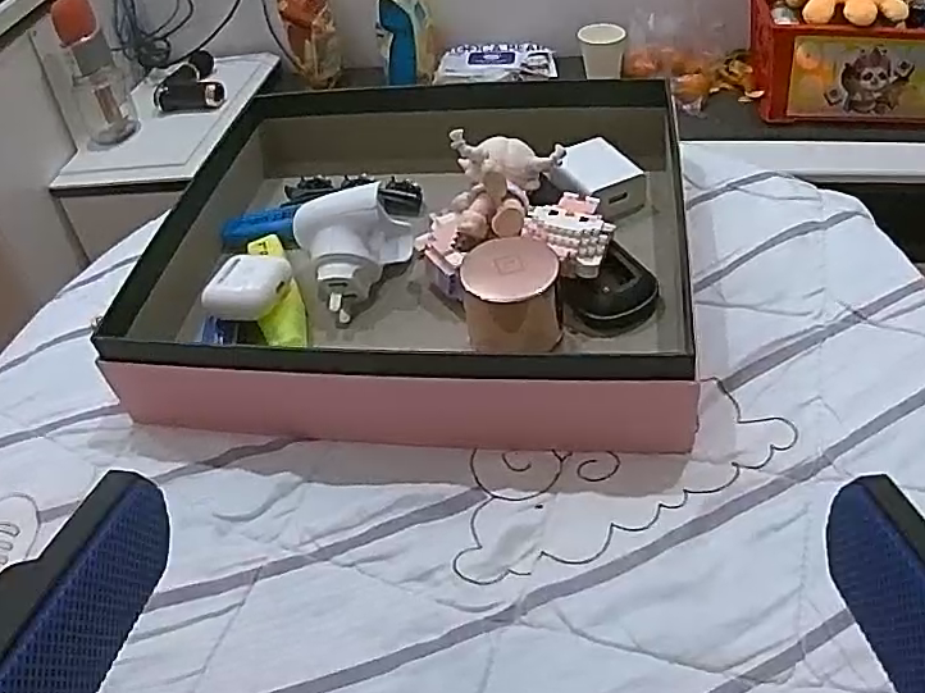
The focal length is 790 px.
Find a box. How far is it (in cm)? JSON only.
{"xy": [396, 372], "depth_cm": 32.4}
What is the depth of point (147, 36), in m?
1.38
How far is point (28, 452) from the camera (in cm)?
36.4
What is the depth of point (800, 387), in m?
0.35
